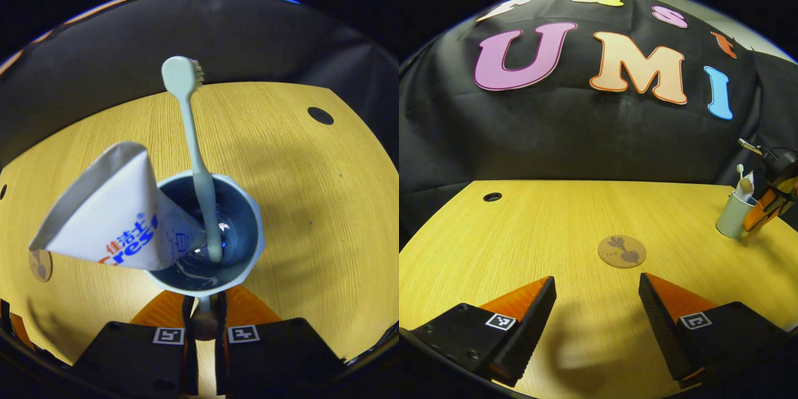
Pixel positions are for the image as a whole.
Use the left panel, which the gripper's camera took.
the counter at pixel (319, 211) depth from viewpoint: 18.5 cm.
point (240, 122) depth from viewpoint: 25.3 cm.
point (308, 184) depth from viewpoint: 20.0 cm.
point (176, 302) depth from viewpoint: 9.5 cm.
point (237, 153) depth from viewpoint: 22.8 cm.
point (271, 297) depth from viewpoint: 15.5 cm.
